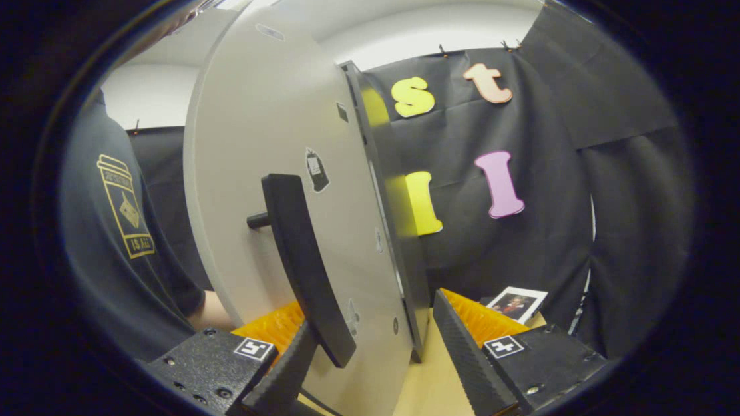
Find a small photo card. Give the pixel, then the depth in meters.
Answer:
[516,304], 0.406 meters

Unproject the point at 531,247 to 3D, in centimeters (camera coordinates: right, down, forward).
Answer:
(69.9, 19.3, 70.9)

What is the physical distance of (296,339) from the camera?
3.15 inches

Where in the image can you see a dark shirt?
(115, 233)

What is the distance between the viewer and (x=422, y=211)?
877 mm

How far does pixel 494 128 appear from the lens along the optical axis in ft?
2.568

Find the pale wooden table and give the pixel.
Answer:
(430, 387)

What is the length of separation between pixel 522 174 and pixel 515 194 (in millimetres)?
106

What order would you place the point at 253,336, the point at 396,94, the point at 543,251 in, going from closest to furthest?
the point at 253,336, the point at 543,251, the point at 396,94

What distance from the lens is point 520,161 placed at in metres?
0.736

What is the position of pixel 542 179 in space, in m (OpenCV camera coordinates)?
(0.750, -0.148, 0.695)

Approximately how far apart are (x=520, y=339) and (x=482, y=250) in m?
0.848

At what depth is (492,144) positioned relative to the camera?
789 millimetres

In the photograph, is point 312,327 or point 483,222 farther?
point 483,222

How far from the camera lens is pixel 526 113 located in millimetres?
705

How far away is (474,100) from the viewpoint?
2.663ft

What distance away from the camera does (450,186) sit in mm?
849

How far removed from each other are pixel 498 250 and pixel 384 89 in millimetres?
1079

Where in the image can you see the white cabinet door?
(261, 166)

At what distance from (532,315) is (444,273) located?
0.498 metres

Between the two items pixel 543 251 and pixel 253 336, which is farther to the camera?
pixel 543 251
